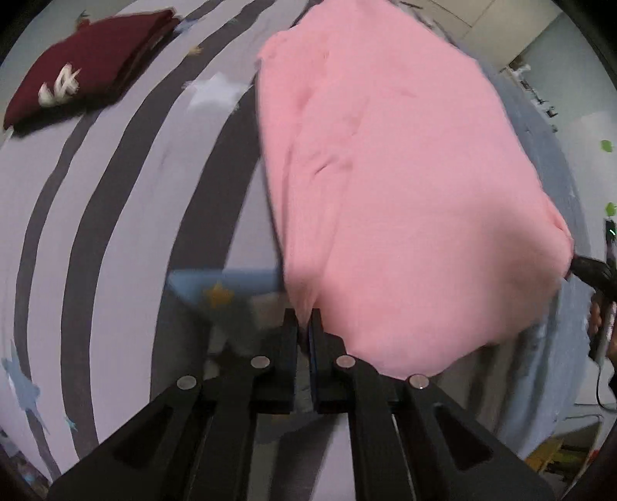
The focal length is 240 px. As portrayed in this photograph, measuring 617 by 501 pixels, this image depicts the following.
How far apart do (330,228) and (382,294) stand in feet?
0.19

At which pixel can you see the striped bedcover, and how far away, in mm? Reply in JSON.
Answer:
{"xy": [127, 216], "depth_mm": 137}

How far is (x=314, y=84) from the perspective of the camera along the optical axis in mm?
181

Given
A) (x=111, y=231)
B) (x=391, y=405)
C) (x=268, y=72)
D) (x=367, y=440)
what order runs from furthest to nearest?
(x=268, y=72) → (x=111, y=231) → (x=391, y=405) → (x=367, y=440)

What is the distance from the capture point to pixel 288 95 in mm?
173

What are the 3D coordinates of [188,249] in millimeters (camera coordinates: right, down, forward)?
(-75, -4, 143)

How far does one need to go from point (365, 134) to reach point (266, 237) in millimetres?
119

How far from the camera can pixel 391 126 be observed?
0.594 feet

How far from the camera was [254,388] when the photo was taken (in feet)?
0.23

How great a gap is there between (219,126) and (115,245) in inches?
4.84

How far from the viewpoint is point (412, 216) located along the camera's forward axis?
17.2 cm

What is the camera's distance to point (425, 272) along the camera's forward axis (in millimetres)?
165

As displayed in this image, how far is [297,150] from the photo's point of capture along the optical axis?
0.16 m

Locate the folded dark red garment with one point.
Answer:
[88, 61]

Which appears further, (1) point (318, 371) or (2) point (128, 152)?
(2) point (128, 152)

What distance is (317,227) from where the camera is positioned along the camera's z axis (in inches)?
6.19

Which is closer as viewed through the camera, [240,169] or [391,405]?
[391,405]

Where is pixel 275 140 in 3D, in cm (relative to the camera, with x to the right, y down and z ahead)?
(-2.1, -8.6, 16.3)

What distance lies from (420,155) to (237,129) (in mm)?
159
